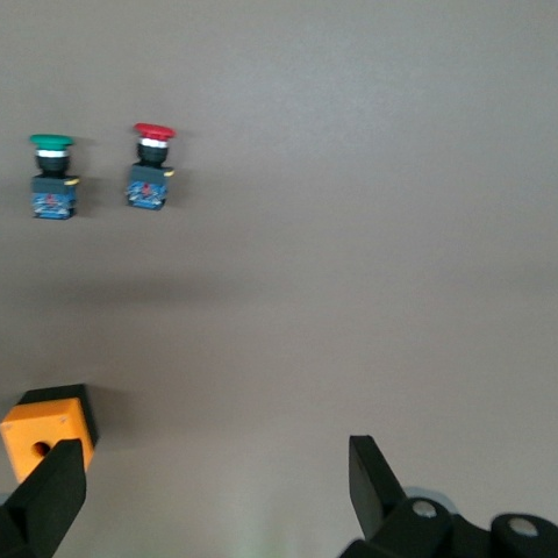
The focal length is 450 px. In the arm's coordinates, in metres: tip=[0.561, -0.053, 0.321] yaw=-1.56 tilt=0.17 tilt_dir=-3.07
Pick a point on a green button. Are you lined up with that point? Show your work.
Green button: pixel (54, 173)
Going straight down, the gripper lands at: (229, 248)
Gap right in the image ≈ -0.168 m
Gap up in the image ≈ 0.082 m
Image right, in the arm's axes = (cos(yaw), sin(yaw)) = (cos(-1.56), sin(-1.56)) = (0.011, -1.000)
Image up, in the arm's axes = (-sin(yaw), cos(yaw)) = (1.000, 0.011)
Move = gap right × image right + gap up × image up = -0.168 × (0.011, -1.000) + 0.082 × (1.000, 0.011) = (0.080, 0.169) m
Goal = tip + move = (0.561, -0.053) + (0.080, 0.169) = (0.641, 0.116) m
Distance to move = √(0.080² + 0.169²) = 0.187 m
Lined up (within 0.02 m)? 0.187 ≥ 0.02, so no
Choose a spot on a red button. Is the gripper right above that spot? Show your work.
Red button: pixel (152, 169)
Going straight down, the gripper lands at: (229, 248)
Gap right in the image ≈ -0.071 m
Gap up in the image ≈ 0.085 m
Image right, in the arm's axes = (cos(yaw), sin(yaw)) = (cos(-1.56), sin(-1.56)) = (0.011, -1.000)
Image up, in the arm's axes = (-sin(yaw), cos(yaw)) = (1.000, 0.011)
Move = gap right × image right + gap up × image up = -0.071 × (0.011, -1.000) + 0.085 × (1.000, 0.011) = (0.084, 0.072) m
Goal = tip + move = (0.561, -0.053) + (0.084, 0.072) = (0.645, 0.019) m
Distance to move = √(0.084² + 0.072²) = 0.111 m
Lined up (within 0.02 m)? 0.111 ≥ 0.02, so no
